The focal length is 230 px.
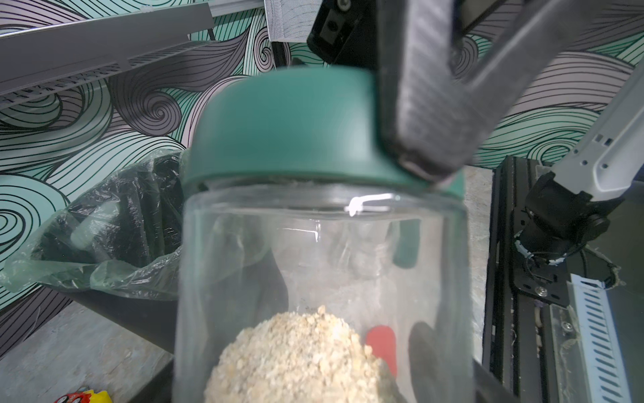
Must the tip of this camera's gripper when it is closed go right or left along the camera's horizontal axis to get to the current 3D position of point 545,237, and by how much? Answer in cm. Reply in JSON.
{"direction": "right", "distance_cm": 36.3}

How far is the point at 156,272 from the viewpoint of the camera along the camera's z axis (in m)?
0.176

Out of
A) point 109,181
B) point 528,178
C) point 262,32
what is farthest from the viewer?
point 262,32

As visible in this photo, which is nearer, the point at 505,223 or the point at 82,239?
the point at 82,239

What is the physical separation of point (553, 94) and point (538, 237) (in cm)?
36.3

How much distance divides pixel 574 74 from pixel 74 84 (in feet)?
2.968

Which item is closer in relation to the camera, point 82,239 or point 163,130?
point 82,239

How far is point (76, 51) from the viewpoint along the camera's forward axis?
299 mm

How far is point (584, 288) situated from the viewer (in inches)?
13.92

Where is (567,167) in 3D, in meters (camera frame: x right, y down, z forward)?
(0.344, -0.050, 0.311)

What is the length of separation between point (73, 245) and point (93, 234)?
0.081ft

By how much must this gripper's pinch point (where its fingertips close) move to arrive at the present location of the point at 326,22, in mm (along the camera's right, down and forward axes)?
(5, -150, 36)

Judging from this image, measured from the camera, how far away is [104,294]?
7.07 inches

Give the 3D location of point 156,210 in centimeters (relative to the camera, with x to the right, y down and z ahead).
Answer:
(-22.6, 0.6, 31.6)

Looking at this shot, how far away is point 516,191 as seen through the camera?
0.518 m

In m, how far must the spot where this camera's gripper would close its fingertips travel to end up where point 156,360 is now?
0.418

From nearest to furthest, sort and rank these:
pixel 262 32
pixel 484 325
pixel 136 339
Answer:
pixel 484 325, pixel 136 339, pixel 262 32

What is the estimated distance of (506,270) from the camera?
0.392m

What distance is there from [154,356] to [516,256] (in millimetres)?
636

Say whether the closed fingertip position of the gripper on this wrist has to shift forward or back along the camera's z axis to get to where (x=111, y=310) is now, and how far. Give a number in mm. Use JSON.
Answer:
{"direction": "forward", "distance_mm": 102}

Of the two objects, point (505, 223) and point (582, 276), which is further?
point (505, 223)

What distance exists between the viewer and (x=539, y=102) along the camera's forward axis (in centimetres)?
53.0

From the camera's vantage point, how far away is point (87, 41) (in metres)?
0.304

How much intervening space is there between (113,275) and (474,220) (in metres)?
0.579

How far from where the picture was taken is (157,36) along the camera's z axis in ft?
1.215

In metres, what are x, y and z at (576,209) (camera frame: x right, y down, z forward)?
(0.356, 0.004, 0.310)

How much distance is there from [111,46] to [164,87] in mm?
226
